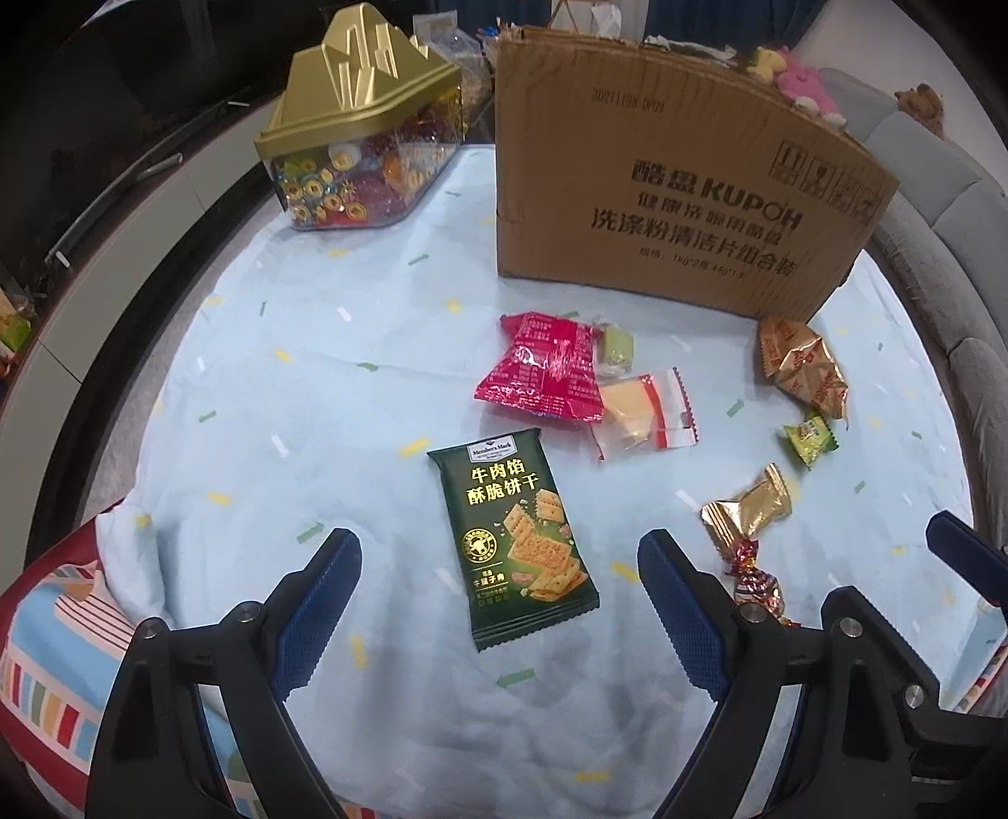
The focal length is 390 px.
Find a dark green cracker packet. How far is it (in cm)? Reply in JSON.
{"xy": [526, 578], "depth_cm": 14.7}
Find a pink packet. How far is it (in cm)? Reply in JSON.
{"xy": [544, 373], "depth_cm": 17.2}
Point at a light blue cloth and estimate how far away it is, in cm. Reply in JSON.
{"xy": [418, 732], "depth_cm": 12.3}
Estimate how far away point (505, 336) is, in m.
0.214
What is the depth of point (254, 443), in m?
0.185
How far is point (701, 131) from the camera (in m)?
0.123
